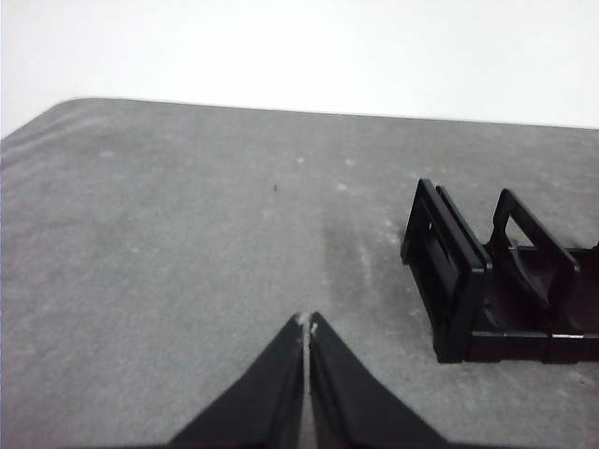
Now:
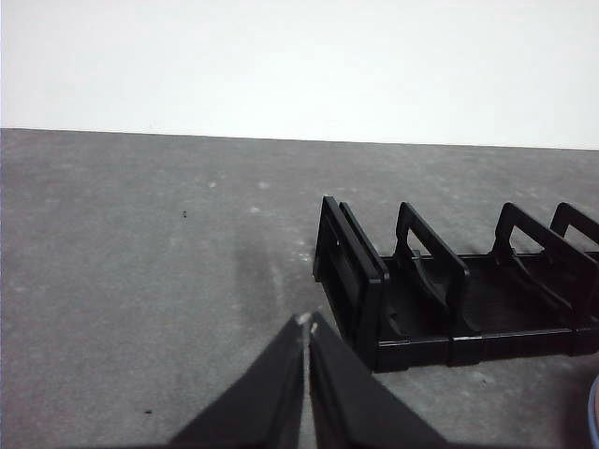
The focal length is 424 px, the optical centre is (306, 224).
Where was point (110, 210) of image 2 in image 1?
[208, 180]
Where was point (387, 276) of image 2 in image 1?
[489, 265]
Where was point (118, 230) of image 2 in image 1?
[216, 200]
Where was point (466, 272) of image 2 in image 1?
[576, 268]
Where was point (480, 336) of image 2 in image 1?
[582, 335]
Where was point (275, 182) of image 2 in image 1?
[362, 160]
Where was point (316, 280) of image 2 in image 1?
[404, 262]
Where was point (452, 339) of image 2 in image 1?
[551, 335]
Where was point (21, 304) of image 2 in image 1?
[136, 263]
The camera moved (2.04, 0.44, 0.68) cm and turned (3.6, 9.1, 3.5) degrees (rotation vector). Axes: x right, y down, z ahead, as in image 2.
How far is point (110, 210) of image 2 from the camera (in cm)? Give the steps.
In image 1: (208, 180)
Lens distortion: small
Without the rotation = (208, 180) rotated by (-3.6, -9.1, -3.5) degrees = (132, 214)
Shift in x = 132 - 110 = 22 px
Pixels from centre = 132 - 306 = -174 px
Depth = (focal length * move right - pixels from centre * move ahead) / shift = (424 * 2.04 - (-174) * 0.68) / 22 = (864.96 - (-118.32)) / 22 = 983.28 / 22 = 44.7 cm
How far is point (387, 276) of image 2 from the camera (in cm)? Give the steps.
In image 1: (489, 265)
Lens distortion: small
Without the rotation = (489, 265) rotated by (-3.6, -9.1, -3.5) degrees = (417, 280)
Shift in x = 417 - 387 = 30 px
Pixels from centre = 417 - 306 = 111 px
Depth = (focal length * move right - pixels from centre * move ahead) / shift = (424 * 2.04 - 111 * 0.68) / 30 = (864.96 - 75.48) / 30 = 789.48 / 30 = 26.3 cm
